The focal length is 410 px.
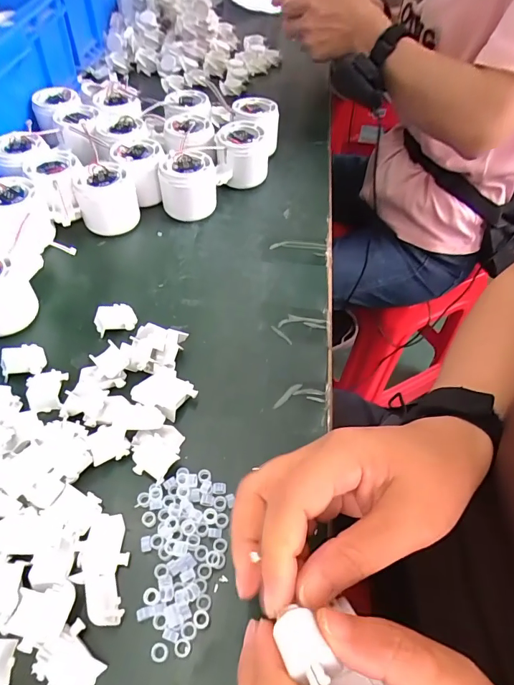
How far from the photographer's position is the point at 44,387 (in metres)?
0.309

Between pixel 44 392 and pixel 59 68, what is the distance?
0.495 metres

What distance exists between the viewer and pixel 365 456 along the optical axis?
0.635ft

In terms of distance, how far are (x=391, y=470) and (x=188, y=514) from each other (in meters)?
0.134

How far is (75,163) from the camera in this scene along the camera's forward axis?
0.428 meters

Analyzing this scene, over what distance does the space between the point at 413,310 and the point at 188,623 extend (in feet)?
2.459

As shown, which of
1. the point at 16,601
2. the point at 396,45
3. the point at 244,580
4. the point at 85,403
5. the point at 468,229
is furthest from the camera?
the point at 468,229

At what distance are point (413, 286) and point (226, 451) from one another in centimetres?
58.2

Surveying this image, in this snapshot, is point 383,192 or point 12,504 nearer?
point 12,504

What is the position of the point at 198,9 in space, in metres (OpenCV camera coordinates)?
(-0.095, -0.531, 0.702)

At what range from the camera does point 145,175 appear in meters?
0.433

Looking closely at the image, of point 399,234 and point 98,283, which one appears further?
point 399,234

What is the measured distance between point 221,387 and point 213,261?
0.152 m

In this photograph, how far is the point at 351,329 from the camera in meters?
1.062

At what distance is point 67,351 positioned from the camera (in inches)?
13.46

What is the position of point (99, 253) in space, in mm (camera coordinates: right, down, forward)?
(-161, -90, 422)

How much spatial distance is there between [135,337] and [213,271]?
108 mm

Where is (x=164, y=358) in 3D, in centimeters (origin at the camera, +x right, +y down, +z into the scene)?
(-7.2, 1.3, 31.5)

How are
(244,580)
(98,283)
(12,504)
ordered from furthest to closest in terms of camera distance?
(98,283)
(12,504)
(244,580)

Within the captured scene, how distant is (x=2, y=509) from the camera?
240 millimetres

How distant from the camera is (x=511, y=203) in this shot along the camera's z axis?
70.3 cm

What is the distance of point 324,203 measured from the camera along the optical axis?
1.621ft

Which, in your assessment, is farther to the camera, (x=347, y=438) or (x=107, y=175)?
(x=107, y=175)
